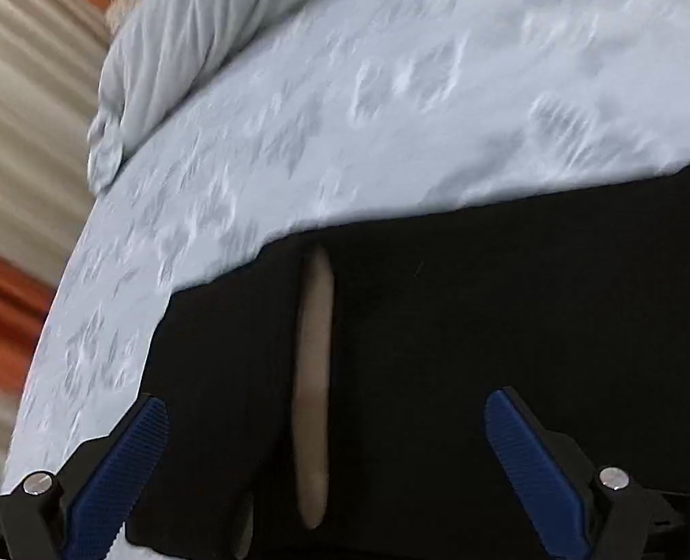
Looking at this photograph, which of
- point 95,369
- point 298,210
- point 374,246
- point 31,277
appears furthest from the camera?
point 31,277

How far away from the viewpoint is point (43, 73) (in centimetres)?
130.2

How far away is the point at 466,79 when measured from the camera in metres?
0.291

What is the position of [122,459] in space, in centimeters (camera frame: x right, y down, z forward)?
(-5.2, 4.3, 8.2)

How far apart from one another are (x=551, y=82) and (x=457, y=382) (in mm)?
210

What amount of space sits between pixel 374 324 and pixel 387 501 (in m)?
0.093

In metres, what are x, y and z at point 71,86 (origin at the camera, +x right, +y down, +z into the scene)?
(-1.210, -0.866, 1.427)

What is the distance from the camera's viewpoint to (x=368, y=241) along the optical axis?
0.252 meters

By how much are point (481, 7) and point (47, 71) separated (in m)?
1.859

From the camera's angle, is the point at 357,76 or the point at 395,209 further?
the point at 357,76

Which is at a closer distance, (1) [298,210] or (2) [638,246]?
(2) [638,246]

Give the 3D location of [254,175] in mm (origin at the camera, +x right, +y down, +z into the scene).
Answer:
(-93, -108, 414)

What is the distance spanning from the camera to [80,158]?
143.9 cm

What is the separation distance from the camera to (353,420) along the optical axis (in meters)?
0.199

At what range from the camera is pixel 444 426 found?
0.568 ft

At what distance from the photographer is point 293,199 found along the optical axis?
0.348 m

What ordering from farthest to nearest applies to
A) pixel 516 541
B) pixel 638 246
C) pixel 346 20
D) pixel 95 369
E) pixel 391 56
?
pixel 346 20
pixel 95 369
pixel 391 56
pixel 638 246
pixel 516 541

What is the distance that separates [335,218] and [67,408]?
17.22 inches

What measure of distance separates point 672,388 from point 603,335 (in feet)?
0.130

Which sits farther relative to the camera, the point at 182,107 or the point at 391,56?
the point at 182,107

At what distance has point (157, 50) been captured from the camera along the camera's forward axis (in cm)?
67.7

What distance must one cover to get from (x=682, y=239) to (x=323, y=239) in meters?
0.210

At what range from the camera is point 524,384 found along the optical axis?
162mm
